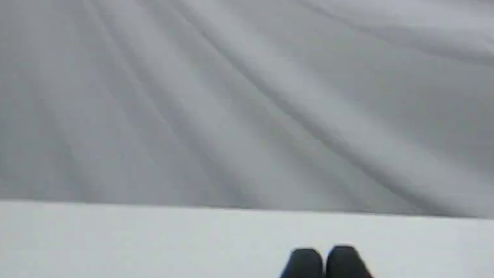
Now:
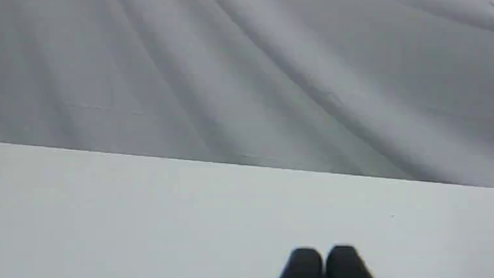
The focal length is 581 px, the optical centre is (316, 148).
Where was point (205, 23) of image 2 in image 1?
[211, 72]
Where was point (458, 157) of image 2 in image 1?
[468, 190]
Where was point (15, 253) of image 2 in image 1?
out of view
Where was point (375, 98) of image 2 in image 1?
[381, 136]
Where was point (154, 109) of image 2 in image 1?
[163, 158]
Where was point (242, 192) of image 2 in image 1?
[253, 236]
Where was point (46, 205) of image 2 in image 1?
[60, 260]
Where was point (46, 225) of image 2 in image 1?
out of view
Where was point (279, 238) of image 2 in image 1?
out of view
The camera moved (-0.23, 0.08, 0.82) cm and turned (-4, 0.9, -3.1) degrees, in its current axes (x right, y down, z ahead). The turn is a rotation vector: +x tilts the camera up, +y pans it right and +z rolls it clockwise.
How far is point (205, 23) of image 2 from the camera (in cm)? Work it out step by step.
In image 1: (211, 72)
Lens distortion: small
With the camera's turn undone = (211, 72) rotated by (4, -0.9, 3.1) degrees = (206, 24)
Shift in x = 206 − 205 = 1 px, too small to triangulate
Depth ≈ 113.8 cm
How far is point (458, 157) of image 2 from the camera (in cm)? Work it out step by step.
In image 1: (468, 190)
Lens distortion: small
With the camera's turn undone = (468, 190) rotated by (4, -0.9, 3.1) degrees = (456, 157)
Shift in x = 456 − 458 = -2 px, too small to triangulate
Depth ≈ 119.2 cm
